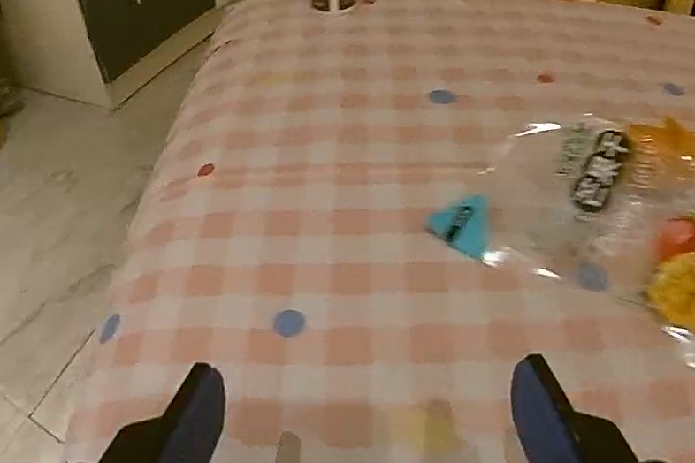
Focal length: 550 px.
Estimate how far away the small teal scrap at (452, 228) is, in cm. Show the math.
Actual size ~ 2.6 cm
Opposite edges: (427, 229), (488, 227)
Size in pixels = sqrt((488 - 427)**2 + (229 - 227)**2) = 61 px
Distance = focal length * actual size / size in pixels = 550 * 2.6 / 61 = 23.4 cm
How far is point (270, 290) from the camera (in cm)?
20.8
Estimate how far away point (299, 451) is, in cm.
16.4
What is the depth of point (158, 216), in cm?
24.4
